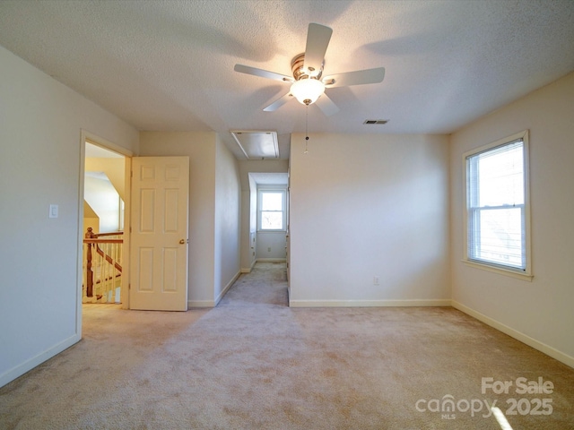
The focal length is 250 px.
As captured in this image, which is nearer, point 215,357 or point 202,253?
point 215,357

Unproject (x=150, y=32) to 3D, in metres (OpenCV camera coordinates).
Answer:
(-0.91, -1.21, 1.65)

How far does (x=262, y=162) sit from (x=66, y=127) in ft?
11.1

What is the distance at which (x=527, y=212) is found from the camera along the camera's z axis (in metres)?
2.47

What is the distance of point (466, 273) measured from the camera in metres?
3.29

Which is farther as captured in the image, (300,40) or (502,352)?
(502,352)

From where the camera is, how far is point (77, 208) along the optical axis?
2471 mm

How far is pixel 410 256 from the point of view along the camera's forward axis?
3.56 meters

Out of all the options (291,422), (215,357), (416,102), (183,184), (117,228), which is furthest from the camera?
(117,228)

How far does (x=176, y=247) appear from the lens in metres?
3.30

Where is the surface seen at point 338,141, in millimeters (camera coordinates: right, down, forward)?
(747, -1059, 3588)

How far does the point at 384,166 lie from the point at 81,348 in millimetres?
4077

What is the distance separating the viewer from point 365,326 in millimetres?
2857

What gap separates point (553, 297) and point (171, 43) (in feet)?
12.5

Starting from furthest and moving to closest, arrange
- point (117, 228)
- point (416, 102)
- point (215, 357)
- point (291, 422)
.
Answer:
1. point (117, 228)
2. point (416, 102)
3. point (215, 357)
4. point (291, 422)

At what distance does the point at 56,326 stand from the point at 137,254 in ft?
3.86

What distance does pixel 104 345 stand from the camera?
239 cm

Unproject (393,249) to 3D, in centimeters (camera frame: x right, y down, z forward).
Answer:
(153, 50, 356)

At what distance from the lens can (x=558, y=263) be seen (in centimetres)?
221

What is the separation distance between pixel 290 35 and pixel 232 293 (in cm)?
366

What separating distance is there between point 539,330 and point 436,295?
123 cm

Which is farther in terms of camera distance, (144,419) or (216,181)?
(216,181)

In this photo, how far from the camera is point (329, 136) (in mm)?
3578
